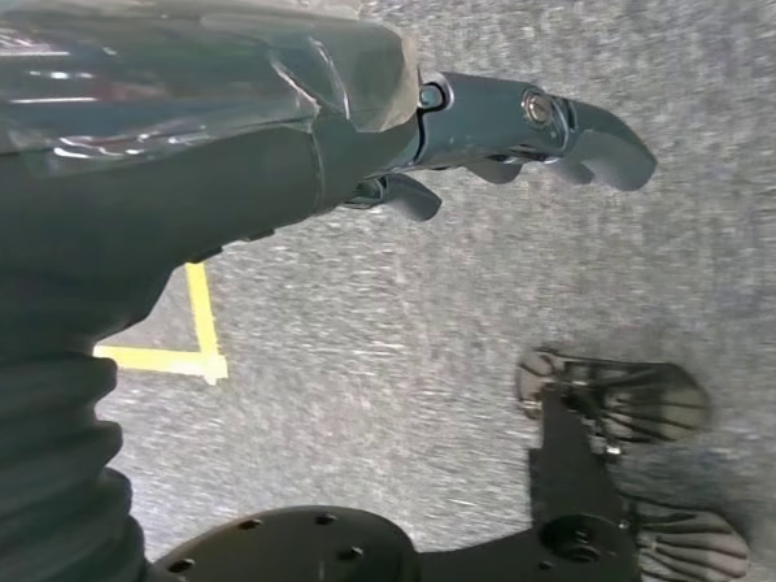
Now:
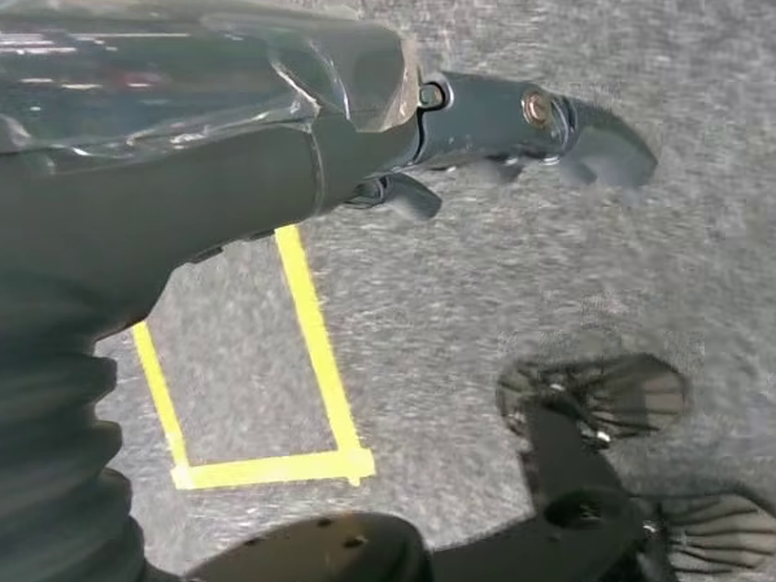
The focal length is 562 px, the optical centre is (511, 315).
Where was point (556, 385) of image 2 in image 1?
[577, 380]
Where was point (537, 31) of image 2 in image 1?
out of view
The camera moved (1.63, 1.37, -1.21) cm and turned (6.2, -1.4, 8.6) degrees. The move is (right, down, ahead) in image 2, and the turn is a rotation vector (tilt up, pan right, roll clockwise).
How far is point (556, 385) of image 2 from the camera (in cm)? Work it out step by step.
Same point in image 1: (577, 380)
Lens distortion: small
Without the rotation = (577, 380) rotated by (-6.2, 1.4, -8.6) degrees = (606, 431)
Disparity in x = 606 - 556 = 50 px
Pixels from centre = 606 - 511 = 95 px
Depth = (focal length * move right - pixels from centre * move ahead) / disparity = (562 * 1.63 - 95 * (-1.21)) / 50 = (916.06 - (-114.95)) / 50 = 1031.01 / 50 = 20.6 cm
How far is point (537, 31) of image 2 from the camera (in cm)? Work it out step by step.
Same point in image 1: out of view, so can't triangulate
Depth ≈ 18.0 cm
